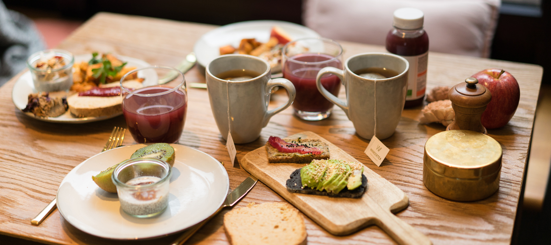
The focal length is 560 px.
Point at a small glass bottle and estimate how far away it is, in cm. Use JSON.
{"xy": [410, 51], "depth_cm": 76.8}
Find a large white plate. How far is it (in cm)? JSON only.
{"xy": [105, 206], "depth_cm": 63.3}
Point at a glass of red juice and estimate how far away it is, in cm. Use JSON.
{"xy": [307, 72], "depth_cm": 79.7}
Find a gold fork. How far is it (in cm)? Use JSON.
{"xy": [109, 145], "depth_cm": 75.5}
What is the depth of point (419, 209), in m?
0.635
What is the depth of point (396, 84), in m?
0.700
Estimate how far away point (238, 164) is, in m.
0.723
